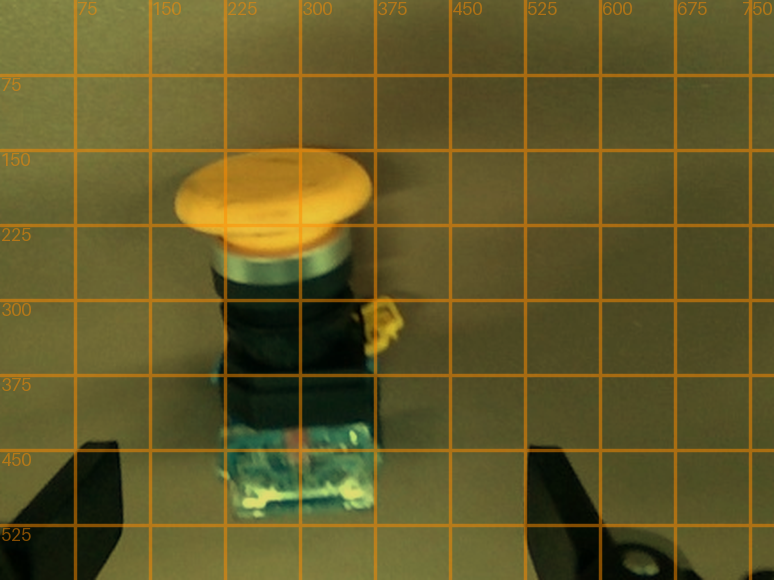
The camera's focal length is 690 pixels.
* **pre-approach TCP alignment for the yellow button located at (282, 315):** 1 centimeter left and 4 centimeters up.
